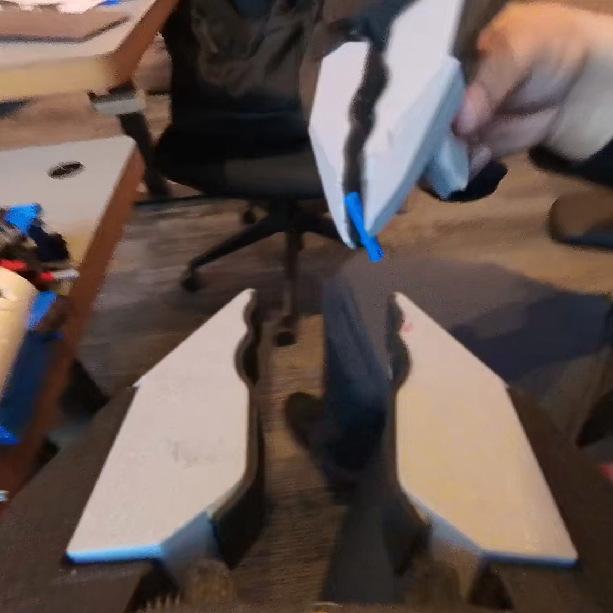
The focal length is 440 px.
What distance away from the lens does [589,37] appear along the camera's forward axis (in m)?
0.210

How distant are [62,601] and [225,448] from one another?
0.031 metres

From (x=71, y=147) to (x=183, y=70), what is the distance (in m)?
0.518

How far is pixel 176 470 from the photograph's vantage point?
74 millimetres

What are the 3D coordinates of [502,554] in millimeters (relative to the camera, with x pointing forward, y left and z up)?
(59, -28, -36)

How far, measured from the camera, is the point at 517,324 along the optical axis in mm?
394

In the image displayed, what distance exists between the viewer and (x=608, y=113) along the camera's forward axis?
0.230m

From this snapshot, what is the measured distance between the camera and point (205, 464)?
75 mm

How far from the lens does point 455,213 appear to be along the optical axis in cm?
157.4

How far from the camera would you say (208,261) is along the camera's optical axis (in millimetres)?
1354

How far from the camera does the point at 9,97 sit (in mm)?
504

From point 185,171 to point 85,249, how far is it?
708 mm

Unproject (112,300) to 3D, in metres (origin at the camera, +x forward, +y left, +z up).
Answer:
(1.376, 0.592, 0.009)

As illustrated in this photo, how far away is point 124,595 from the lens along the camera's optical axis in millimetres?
56

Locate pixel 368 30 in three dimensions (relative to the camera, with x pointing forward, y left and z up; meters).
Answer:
(0.197, -0.028, 0.118)

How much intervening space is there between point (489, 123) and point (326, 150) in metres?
0.106
